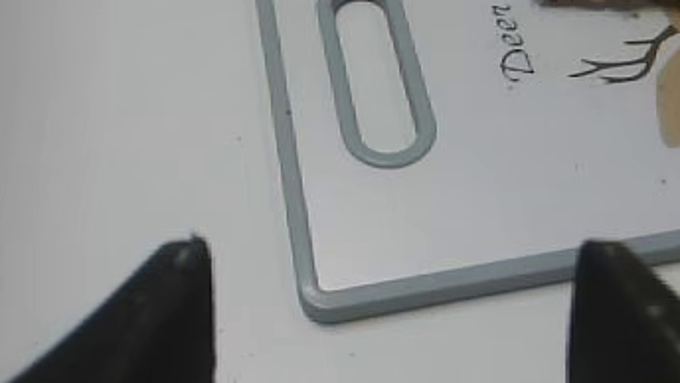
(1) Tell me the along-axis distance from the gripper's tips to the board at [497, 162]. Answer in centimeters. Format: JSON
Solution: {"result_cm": 25.8}
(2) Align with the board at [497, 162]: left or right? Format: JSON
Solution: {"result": "right"}
